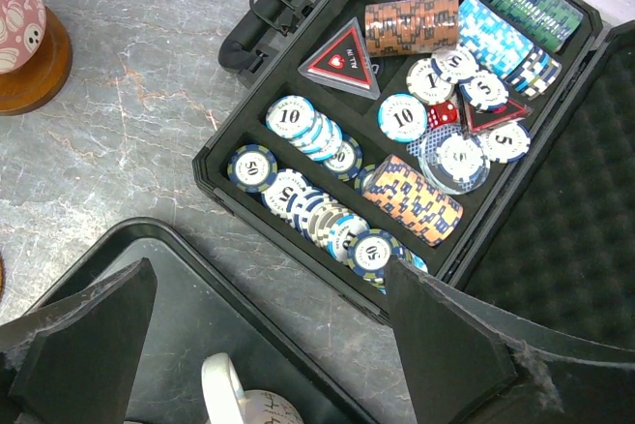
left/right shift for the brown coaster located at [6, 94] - 22.7 centimetres to the left
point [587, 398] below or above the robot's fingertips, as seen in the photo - below
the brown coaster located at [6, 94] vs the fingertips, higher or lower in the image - higher
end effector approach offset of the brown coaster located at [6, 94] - 22.6 centimetres
